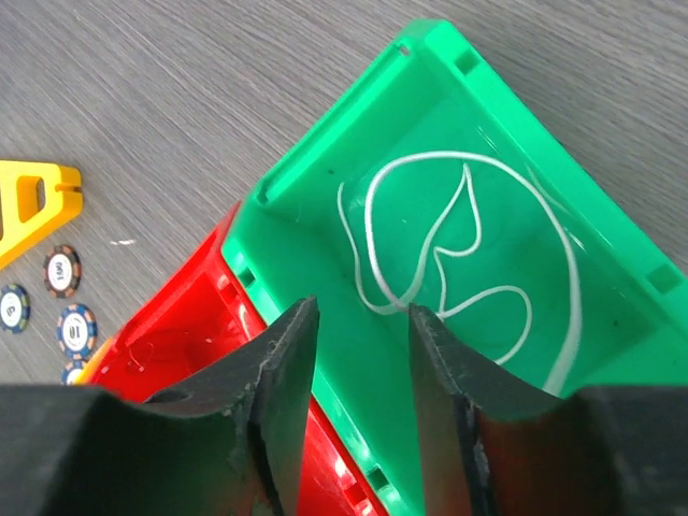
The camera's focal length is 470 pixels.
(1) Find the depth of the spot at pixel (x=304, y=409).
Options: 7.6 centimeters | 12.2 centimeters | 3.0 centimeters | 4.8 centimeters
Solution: 12.2 centimeters
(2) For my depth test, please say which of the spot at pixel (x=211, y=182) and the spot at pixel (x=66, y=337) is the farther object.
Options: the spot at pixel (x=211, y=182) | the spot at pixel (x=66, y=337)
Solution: the spot at pixel (x=66, y=337)
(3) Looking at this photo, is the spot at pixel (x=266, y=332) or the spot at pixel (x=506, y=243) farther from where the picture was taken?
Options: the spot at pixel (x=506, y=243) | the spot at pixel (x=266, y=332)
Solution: the spot at pixel (x=506, y=243)
